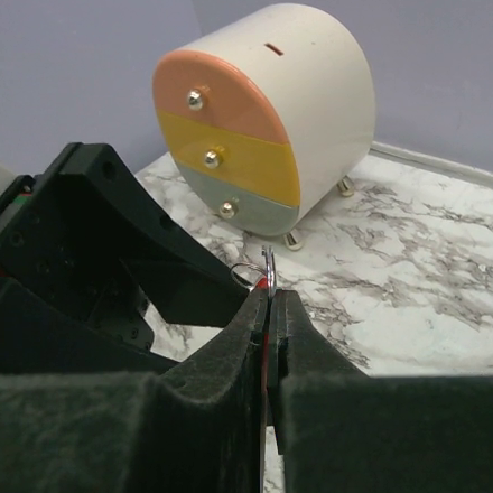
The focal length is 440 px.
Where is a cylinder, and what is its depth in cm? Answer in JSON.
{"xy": [264, 103], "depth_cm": 42.7}
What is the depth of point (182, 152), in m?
0.57
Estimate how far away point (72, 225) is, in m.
0.17
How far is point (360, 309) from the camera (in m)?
0.50
